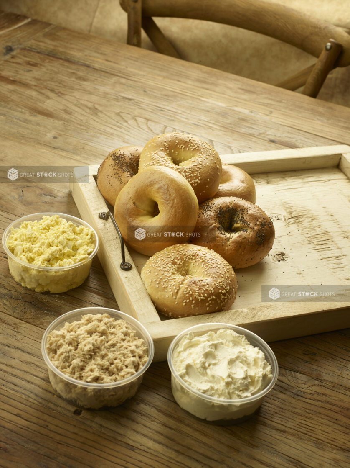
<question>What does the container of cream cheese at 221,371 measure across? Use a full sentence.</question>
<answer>The breadth of the container of cream cheese at 221,371 is about 4.5 inches.</answer>
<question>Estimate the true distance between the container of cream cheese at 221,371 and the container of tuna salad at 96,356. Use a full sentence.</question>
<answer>The distance from the container of cream cheese at 221,371 to the container of tuna salad at 96,356 is 5.1 inches.</answer>
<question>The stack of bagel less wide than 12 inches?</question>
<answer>yes</answer>
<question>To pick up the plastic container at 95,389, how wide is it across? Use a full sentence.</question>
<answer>To grasp the plastic container at 95,389, the gripper must open about 4.3 inches.</answer>
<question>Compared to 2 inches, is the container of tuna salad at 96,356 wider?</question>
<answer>yes</answer>
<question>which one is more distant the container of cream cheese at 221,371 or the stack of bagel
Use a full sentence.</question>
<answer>Checking the container of cream cheese at 221,371 against the stack of bagel, the farther from the camera turns out to be the stack of bagel.</answer>
